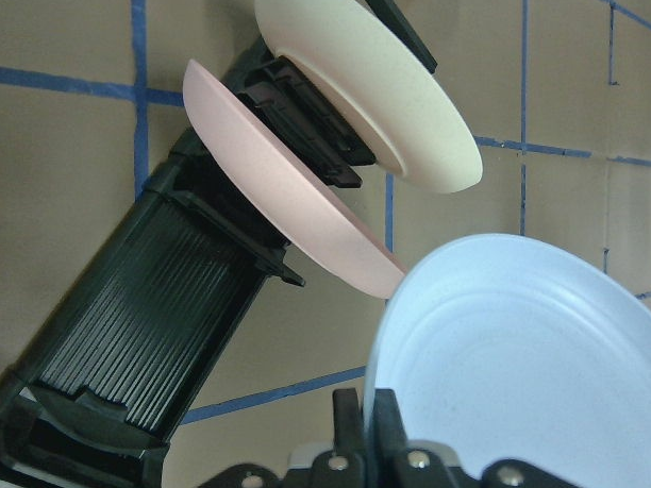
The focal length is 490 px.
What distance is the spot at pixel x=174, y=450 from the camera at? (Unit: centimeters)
36.9 centimeters
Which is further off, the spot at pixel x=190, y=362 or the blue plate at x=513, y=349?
the spot at pixel x=190, y=362
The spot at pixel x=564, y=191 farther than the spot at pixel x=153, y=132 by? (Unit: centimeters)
35.6 centimeters
